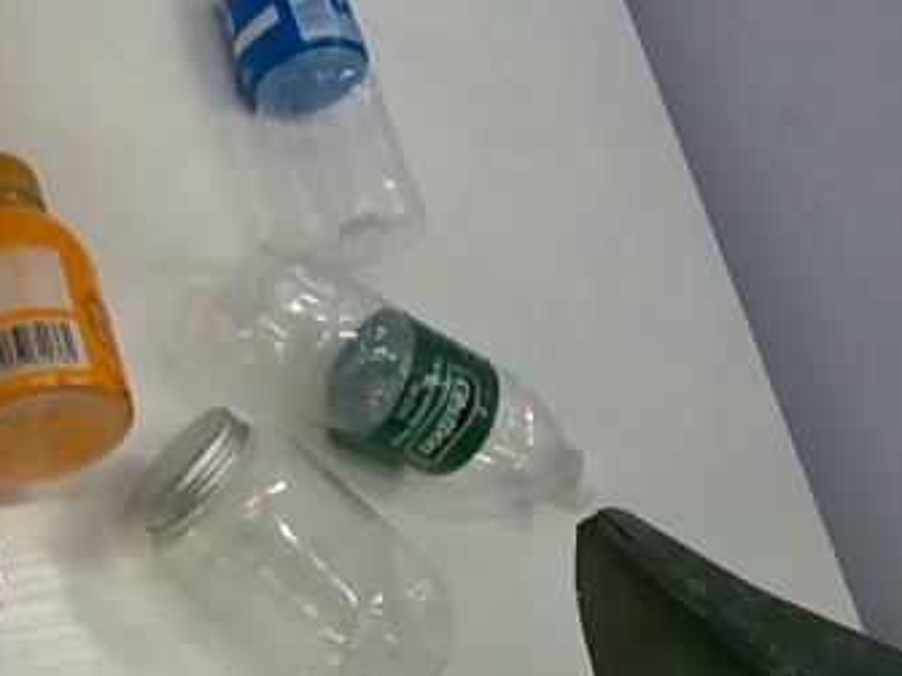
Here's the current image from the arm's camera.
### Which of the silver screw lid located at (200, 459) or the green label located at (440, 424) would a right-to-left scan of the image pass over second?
the silver screw lid

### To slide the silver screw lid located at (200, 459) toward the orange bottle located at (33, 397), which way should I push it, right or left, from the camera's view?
left

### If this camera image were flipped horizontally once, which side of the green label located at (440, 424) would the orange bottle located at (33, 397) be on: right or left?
right

